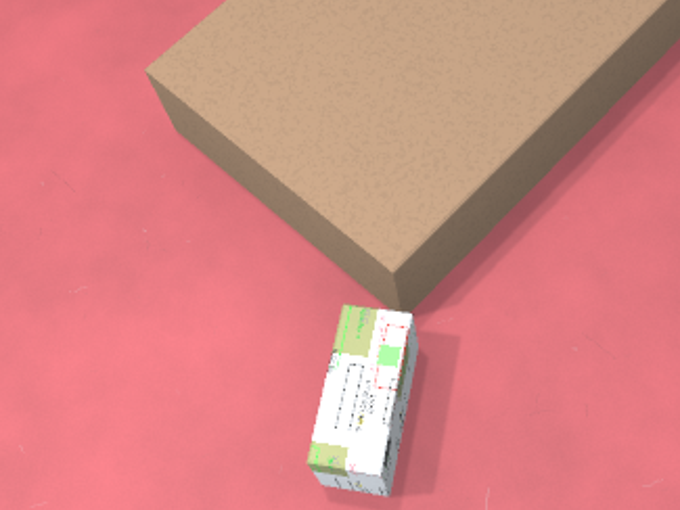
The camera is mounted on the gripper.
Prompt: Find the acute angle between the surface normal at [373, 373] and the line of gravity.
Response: 0 degrees

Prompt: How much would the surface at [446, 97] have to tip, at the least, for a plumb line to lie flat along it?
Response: 90 degrees

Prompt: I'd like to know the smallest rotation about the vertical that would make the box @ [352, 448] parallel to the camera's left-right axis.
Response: 78 degrees

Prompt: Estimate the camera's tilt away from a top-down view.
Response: 28 degrees

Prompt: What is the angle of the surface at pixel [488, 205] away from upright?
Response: 0 degrees

